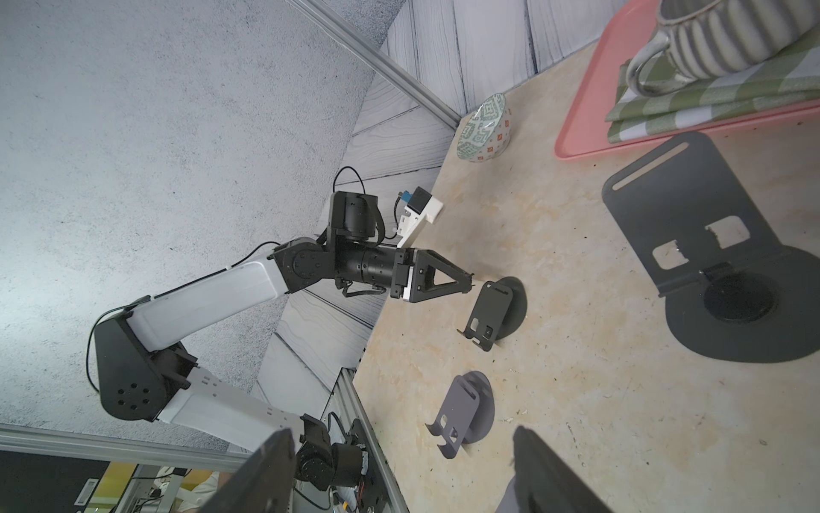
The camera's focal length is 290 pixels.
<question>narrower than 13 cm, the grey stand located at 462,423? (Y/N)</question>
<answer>Y</answer>
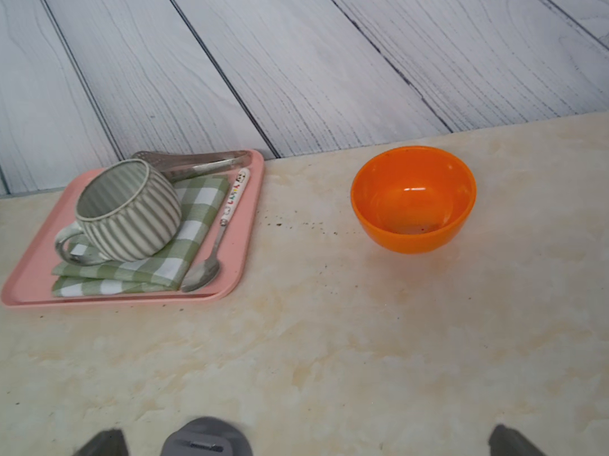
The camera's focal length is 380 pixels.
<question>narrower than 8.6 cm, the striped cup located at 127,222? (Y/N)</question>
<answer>N</answer>
